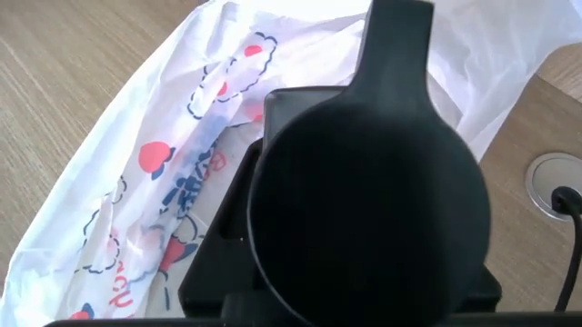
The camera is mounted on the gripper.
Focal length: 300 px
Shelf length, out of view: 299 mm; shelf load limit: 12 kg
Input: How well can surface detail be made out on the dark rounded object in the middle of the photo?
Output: Very little detail shows, because it is so dark that it looks almost like a silhouette.
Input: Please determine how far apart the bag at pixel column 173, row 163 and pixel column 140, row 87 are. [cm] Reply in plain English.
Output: The bag at pixel column 173, row 163 and pixel column 140, row 87 are 6.9 cm apart.
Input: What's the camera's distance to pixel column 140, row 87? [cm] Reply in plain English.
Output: In this image, the depth of pixel column 140, row 87 is roughly 18.6 cm.
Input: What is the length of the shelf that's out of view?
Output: 299 mm
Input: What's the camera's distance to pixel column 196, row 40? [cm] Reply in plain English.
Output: The range from the camera to pixel column 196, row 40 is 18.9 cm.
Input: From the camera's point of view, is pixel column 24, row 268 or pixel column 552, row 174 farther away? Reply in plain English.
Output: Of pixel column 552, row 174 and pixel column 24, row 268, the more distant from the viewpoint is pixel column 552, row 174.
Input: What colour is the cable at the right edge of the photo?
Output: Black
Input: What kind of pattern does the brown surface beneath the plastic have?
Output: A wood grain pattern
